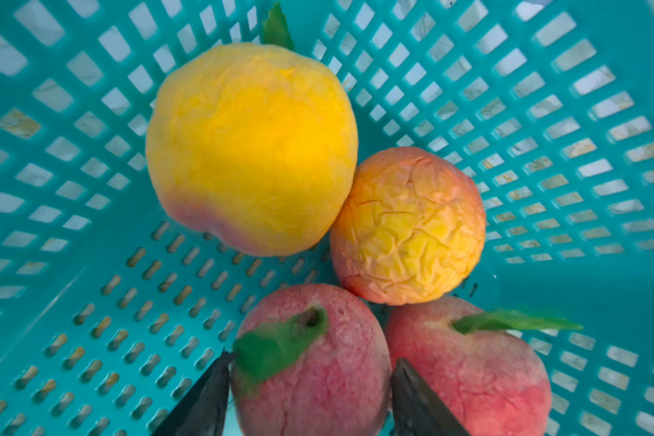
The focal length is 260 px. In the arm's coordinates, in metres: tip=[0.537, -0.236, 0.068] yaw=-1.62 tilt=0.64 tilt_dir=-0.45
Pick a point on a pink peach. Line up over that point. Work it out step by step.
Pink peach: pixel (308, 393)
Spot straight below the gripper: (306, 372)
Gap right in the picture ≈ -0.002 m
Gap up in the picture ≈ -0.001 m
Picture right, in the arm's axes = (cos(yaw), sin(yaw)) = (cos(-1.62), sin(-1.62)) = (-0.049, -0.999)
Picture up, in the arm's axes = (-sin(yaw), cos(yaw)) = (0.999, -0.049)
Move = gap right * picture right + gap up * picture up = -0.002 * (-0.049, -0.999) + (-0.001) * (0.999, -0.049) = (-0.001, 0.002) m
Goal = tip + move = (0.537, -0.236) + (-0.001, 0.002) = (0.536, -0.234) m
Length of the move = sqrt((-0.001)^2 + 0.002^2) = 0.002 m
Lined up before moving (within 0.02 m)? 0.002 < 0.02, so yes
